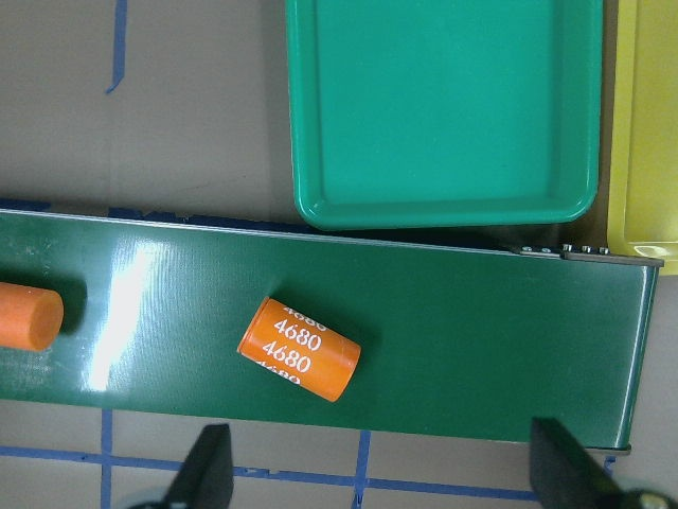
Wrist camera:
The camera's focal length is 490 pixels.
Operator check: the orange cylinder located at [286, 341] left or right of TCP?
Left for the orange cylinder located at [286, 341].

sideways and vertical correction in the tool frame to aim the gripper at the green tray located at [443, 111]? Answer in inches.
Shift 2.9 in right and 5.9 in up.

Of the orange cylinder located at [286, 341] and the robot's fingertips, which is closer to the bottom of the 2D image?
The robot's fingertips are closer to the bottom edge than the orange cylinder located at [286, 341].

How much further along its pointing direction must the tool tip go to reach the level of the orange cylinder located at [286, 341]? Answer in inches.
7.9 in along the approach axis.

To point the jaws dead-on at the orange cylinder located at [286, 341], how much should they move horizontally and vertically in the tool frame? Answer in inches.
Move 2.1 in left and 1.2 in down.

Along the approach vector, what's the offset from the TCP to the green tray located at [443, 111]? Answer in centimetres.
27.9 cm or so.

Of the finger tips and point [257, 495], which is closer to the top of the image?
The finger tips are closer to the top edge than point [257, 495].

